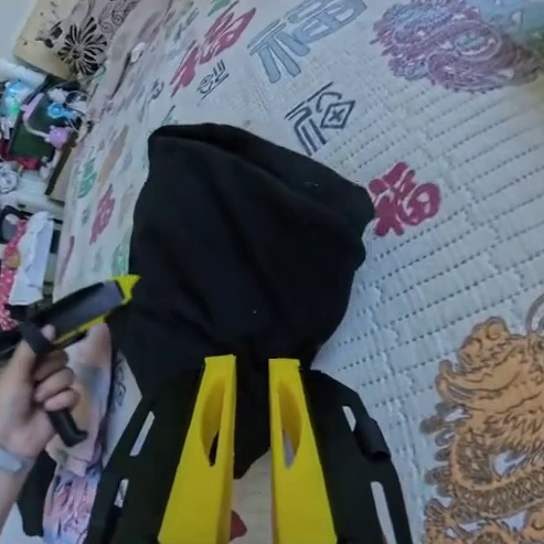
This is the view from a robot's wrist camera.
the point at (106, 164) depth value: 71.1 cm
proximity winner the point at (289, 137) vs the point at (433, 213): the point at (433, 213)
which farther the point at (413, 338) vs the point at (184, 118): the point at (184, 118)
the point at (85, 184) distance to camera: 83.5 cm
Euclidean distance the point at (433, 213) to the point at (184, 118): 38.3 cm
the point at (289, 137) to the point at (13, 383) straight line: 31.9 cm
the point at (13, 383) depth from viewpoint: 20.0 cm
